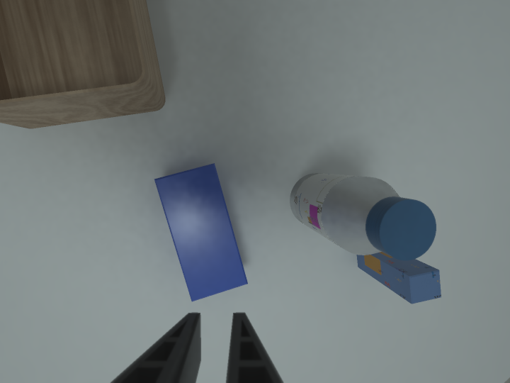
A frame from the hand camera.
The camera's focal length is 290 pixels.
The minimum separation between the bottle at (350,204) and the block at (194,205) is 55 mm.
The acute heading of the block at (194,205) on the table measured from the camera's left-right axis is 75°.
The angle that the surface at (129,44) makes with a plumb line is 90°.
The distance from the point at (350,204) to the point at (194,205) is 109 mm.
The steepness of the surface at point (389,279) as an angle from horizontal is 90°.
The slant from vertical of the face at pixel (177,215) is 90°.
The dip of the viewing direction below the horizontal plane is 80°.
